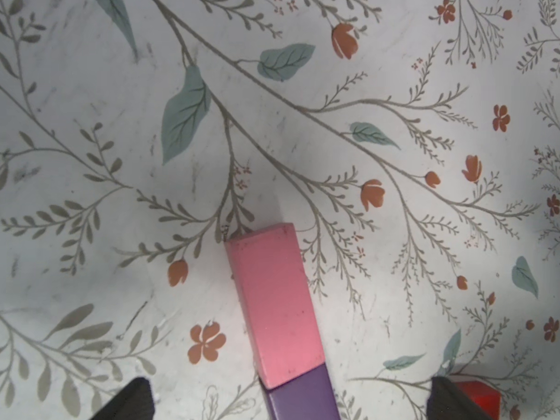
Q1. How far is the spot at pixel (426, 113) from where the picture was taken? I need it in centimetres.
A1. 17.5

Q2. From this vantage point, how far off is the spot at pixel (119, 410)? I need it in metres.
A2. 0.078

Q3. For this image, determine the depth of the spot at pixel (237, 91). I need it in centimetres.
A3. 13.9

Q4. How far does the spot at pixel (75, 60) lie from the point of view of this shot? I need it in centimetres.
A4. 11.9

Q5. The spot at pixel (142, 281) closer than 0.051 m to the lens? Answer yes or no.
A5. No

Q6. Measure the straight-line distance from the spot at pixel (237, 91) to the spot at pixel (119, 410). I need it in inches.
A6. 4.6

